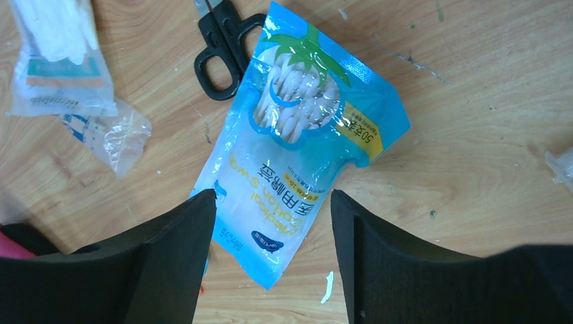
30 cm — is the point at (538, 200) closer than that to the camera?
Yep.

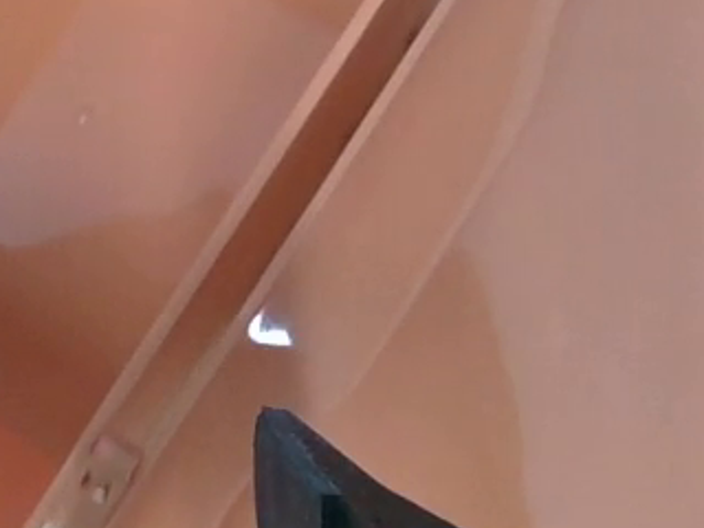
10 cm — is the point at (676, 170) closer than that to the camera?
Nope.

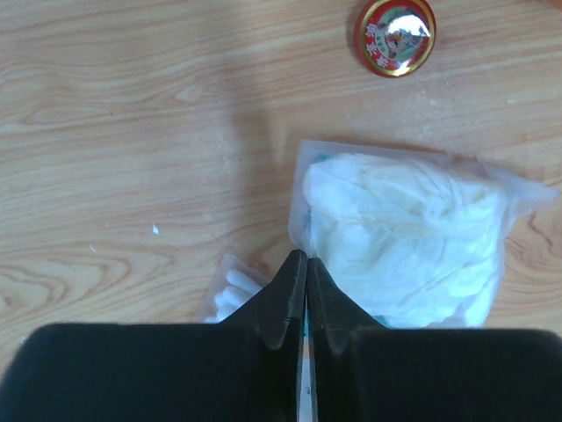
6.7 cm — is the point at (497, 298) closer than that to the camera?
Nope.

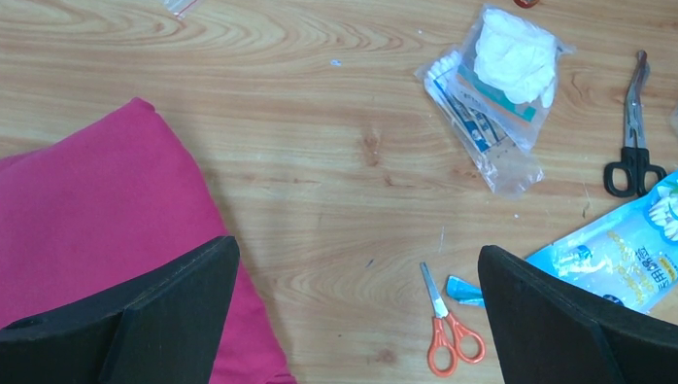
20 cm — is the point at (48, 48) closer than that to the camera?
Nope.

